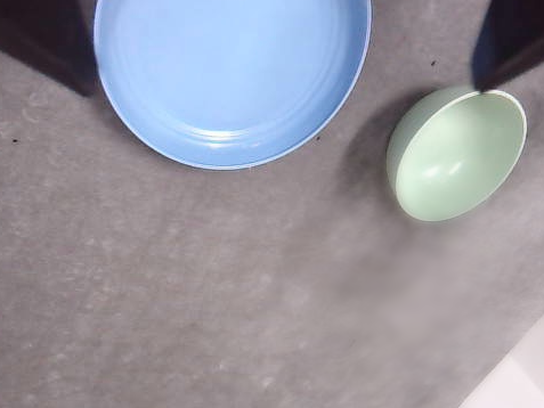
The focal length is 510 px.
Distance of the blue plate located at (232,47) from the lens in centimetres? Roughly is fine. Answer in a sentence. Relative to the camera, the blue plate located at (232,47) sits at a depth of 38 cm.
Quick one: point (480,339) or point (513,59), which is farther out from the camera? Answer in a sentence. Of point (513,59) and point (480,339), the more remote from the camera is point (480,339).
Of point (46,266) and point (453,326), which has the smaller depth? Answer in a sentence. Looking at point (46,266) and point (453,326), the camera sits closer to point (46,266).
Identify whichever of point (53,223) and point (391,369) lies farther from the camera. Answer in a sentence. Depth comparison of point (53,223) and point (391,369): the farther is point (391,369).
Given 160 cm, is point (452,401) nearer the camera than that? yes
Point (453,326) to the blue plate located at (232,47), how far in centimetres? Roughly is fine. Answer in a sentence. Point (453,326) and the blue plate located at (232,47) sit about 54 cm from each other.
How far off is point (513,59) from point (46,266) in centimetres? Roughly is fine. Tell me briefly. Straight-line distance, point (46,266) to point (513,59): 43 cm.
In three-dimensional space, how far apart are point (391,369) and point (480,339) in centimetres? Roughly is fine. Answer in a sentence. Point (480,339) lies at a distance from point (391,369) of about 16 cm.
